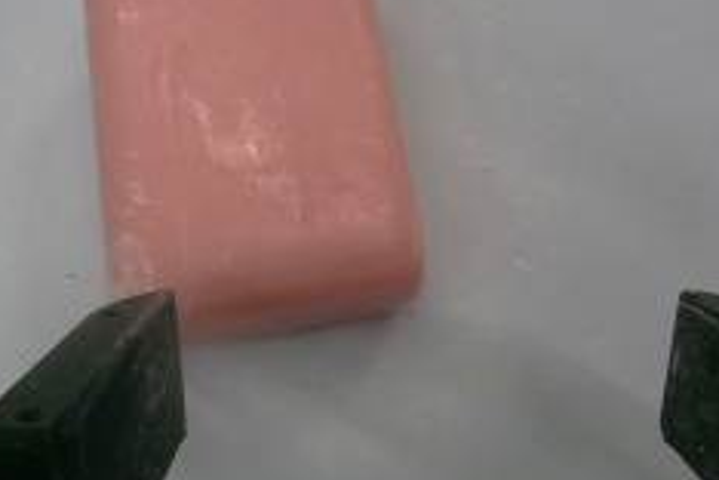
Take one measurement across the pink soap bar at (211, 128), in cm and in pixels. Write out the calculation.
Real span ≈ 5.0 cm
Opposite edges: (100, 139), (393, 112)
Span in the image = √((393 − 100)² + (139 − 112)²) = 294 px
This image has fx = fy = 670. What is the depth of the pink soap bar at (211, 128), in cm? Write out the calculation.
Depth = focal length × real span / span in the image = 670 × 5.0 / 294 = 11.4 cm
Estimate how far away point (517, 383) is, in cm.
12.9
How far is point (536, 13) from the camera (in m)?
0.14
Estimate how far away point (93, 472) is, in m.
0.07
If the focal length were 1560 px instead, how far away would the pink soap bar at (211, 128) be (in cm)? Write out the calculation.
Depth = focal length × real span / span in the image = 1560 × 5.0 / 294 = 26.5 cm
